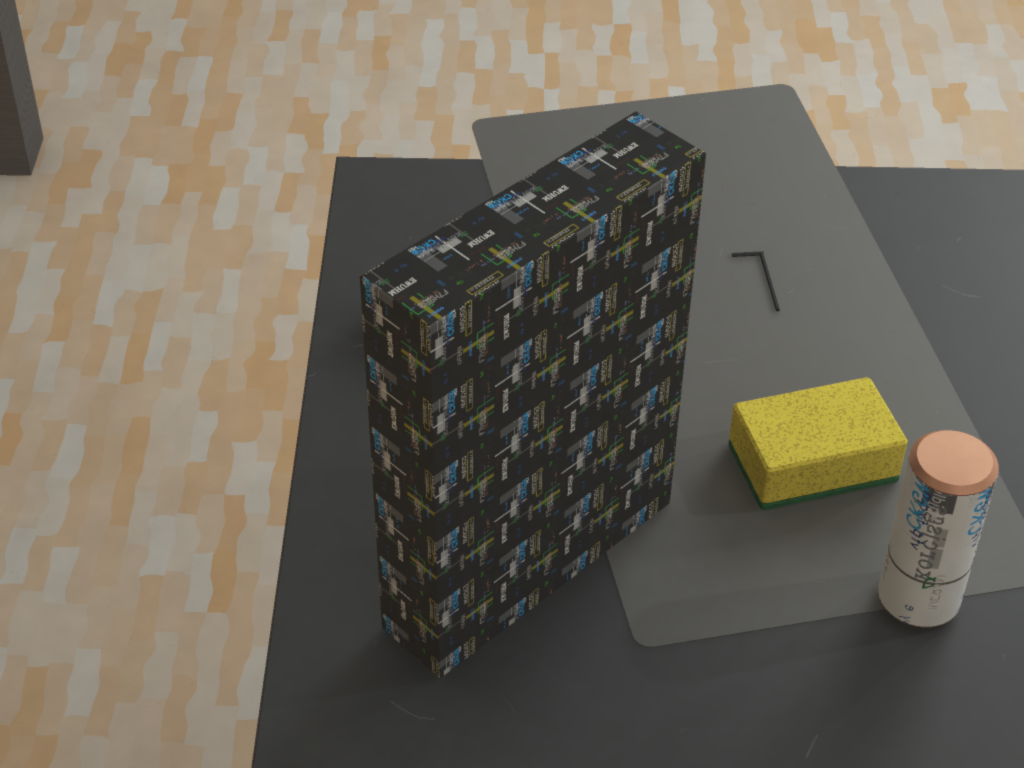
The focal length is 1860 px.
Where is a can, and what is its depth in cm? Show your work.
Location: (937, 527)
Endpoints: (894, 518), (978, 539)
Size in pixels = sqrt((978 - 894)^2 + (539 - 518)^2) = 87 px
True size: about 5.2 cm
Depth = focal length * true size / size in pixels = 1860 * 5.2 / 87 = 111.2 cm
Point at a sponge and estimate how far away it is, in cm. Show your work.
Location: (816, 443)
Endpoints: (736, 459), (898, 425)
Size in pixels = sqrt((898 - 736)^2 + (459 - 425)^2) = 166 px
True size: about 11.1 cm
Depth = focal length * true size / size in pixels = 1860 * 11.1 / 166 = 124.4 cm
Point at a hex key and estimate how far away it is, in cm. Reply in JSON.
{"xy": [765, 270], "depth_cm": 143.2}
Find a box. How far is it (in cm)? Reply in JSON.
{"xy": [528, 385], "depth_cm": 104.8}
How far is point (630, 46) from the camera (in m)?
2.89
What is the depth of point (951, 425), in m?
1.32
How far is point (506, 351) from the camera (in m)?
1.01
